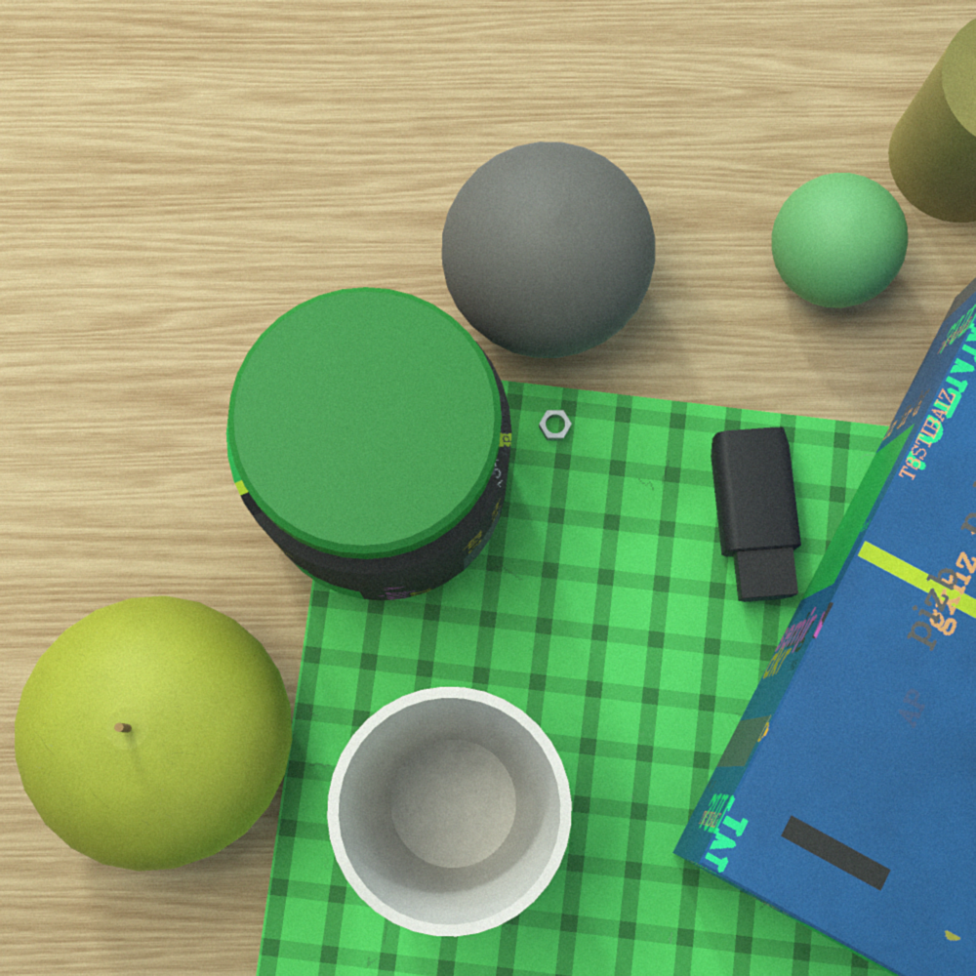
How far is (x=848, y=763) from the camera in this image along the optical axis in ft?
1.438

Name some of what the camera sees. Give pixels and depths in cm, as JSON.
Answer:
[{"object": "ball", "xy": [548, 250], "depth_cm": 45.9}, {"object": "nut", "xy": [554, 415], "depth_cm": 51.4}]

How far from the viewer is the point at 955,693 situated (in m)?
0.442

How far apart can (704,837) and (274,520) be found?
0.525 feet

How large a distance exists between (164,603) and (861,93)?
30.9cm

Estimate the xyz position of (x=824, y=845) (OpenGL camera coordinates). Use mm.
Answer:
(98, -104, -434)

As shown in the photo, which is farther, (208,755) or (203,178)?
(203,178)

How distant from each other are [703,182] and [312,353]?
0.186 meters

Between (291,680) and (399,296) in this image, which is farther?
(291,680)

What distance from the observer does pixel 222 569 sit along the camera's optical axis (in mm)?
509

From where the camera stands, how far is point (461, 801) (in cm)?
48.9

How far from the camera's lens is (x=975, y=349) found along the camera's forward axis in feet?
1.516

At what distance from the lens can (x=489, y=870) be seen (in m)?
0.466

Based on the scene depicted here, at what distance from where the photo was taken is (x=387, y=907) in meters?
0.407

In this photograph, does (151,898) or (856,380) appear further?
(856,380)

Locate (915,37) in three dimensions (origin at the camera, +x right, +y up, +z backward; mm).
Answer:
(157, 166, -548)

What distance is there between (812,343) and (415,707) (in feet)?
0.671

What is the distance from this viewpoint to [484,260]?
0.466 meters
